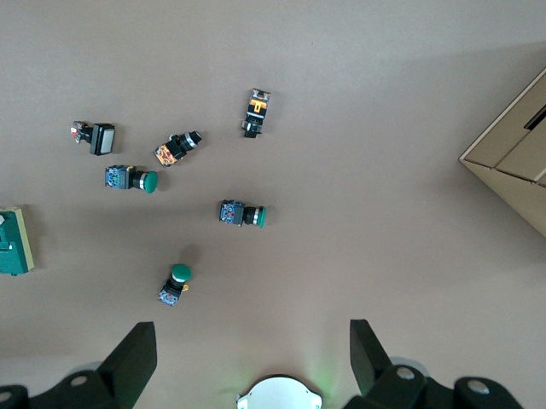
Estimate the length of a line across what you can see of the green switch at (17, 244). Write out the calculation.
Actual span ~ 12.6 cm
Opposite edges: (17, 208), (17, 275)
Span in the image = 275 - 208 = 67 px
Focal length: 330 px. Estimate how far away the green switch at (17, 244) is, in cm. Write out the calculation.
Depth = focal length * actual span / span in the image = 330 * 12.6 / 67 = 62.1 cm
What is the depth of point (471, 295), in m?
0.66
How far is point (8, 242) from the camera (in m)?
0.57
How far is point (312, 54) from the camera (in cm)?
51.5
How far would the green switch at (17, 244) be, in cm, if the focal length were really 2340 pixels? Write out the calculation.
Depth = focal length * actual span / span in the image = 2340 * 12.6 / 67 = 440.1 cm
